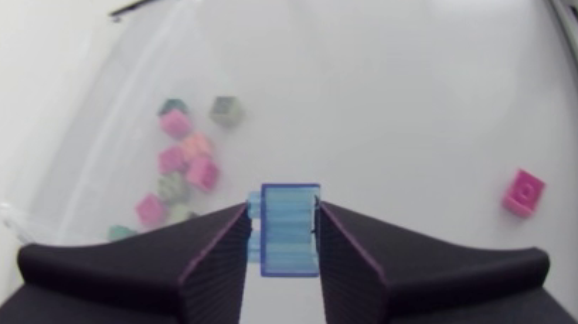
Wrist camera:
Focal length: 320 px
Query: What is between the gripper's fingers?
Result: A translucent blue block
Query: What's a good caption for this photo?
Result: A dark gripper holds a translucent blue block above a pale surface with small colourful blocks.
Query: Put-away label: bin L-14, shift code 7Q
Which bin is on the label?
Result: The label says bin L-14.
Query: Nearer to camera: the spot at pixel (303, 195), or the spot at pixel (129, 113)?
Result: the spot at pixel (303, 195)
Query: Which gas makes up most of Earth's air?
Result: Nitrogen
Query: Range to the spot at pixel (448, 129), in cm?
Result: 29.6 cm
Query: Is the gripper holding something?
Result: Yes, it is.
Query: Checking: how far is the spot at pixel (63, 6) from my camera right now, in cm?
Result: 53.0 cm
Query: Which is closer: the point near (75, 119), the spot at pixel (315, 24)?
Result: the point near (75, 119)
